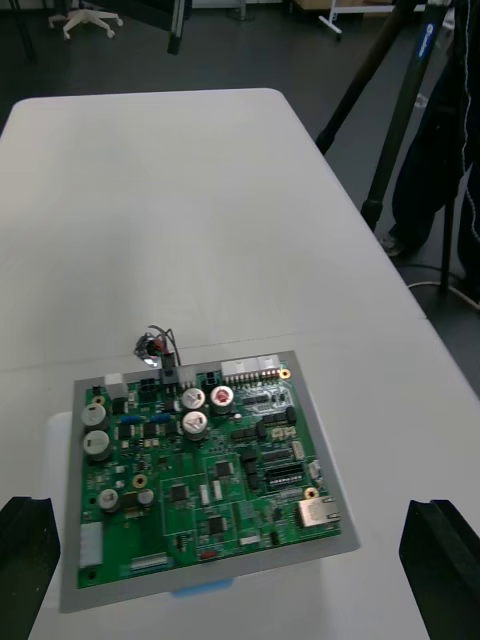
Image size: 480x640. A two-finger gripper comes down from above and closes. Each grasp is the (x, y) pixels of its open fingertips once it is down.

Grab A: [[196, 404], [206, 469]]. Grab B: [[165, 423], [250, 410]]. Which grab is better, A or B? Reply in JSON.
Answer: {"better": "B", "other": "finger_hits_object"}

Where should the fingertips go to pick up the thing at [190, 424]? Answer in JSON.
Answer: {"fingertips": [[169, 417], [246, 413]]}

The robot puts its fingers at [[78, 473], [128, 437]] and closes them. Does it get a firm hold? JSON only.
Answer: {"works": true}

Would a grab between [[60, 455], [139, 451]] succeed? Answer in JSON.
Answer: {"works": true}

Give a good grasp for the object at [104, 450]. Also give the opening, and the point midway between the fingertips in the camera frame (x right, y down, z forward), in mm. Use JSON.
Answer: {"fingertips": [[80, 457], [121, 442]], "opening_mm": 30, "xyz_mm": [-98, 95, 288]}

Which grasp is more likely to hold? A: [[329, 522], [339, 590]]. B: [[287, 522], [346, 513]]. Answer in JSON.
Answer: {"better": "B", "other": "finger_hits_object"}

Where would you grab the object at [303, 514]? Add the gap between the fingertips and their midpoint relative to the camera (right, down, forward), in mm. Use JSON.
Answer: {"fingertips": [[311, 484], [324, 546]], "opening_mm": 40, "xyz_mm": [57, 132, 267]}

